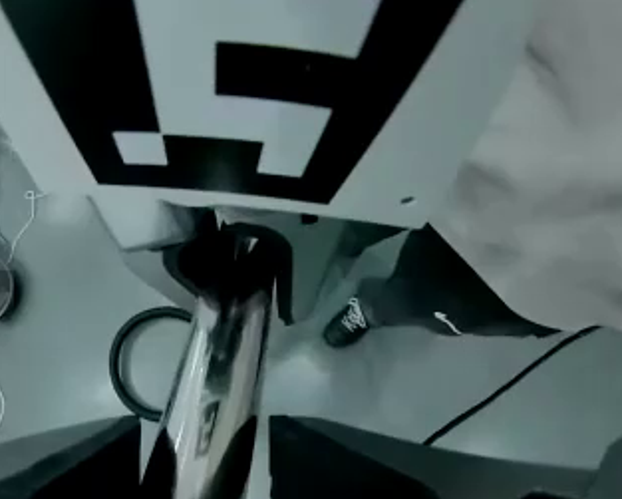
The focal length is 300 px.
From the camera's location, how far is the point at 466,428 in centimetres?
93.8

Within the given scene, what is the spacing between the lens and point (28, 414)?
2.441ft

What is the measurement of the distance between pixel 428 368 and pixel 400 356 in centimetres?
10.5

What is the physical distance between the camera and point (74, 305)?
940 mm

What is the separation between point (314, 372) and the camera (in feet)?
3.146

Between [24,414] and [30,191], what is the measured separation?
1.157 meters

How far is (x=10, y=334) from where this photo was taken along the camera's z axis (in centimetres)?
84.5

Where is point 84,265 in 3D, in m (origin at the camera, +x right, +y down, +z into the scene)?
(-0.928, 0.056, 1.007)

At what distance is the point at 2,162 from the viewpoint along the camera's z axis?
1.186 metres

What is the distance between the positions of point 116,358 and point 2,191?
131.3cm

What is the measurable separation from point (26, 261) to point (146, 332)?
2.516 feet

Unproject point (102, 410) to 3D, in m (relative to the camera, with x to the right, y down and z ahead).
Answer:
(-0.717, 0.598, 0.813)

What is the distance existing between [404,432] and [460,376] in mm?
263

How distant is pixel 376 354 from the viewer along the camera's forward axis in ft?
3.274

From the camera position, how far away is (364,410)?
3.050ft

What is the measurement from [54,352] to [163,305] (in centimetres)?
53.2

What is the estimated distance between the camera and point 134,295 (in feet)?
3.238

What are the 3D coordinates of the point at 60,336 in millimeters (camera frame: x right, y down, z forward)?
(-976, 354, 885)
